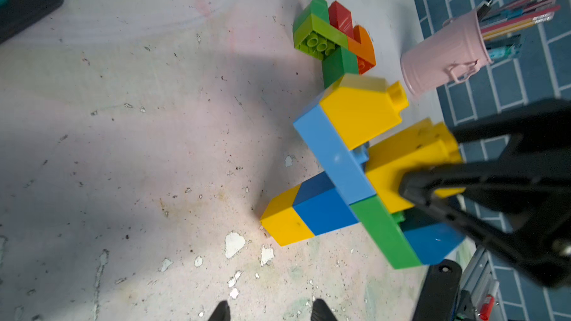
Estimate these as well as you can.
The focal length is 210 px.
To be in line with the black calculator, the fingertips should slide 5.5 in left.
In the wrist camera frame, the gripper points at the yellow brick at x=361, y=104 by going up.
Judging by the wrist camera, the tool tip reaches alignment with the long green brick at x=370, y=210 by moving up.
To grasp the long green brick at x=370, y=210, the jaws have to slide right.
In the gripper's forward direction, the gap from the tips to the yellow brick at x=361, y=104 measures 2.0 in.
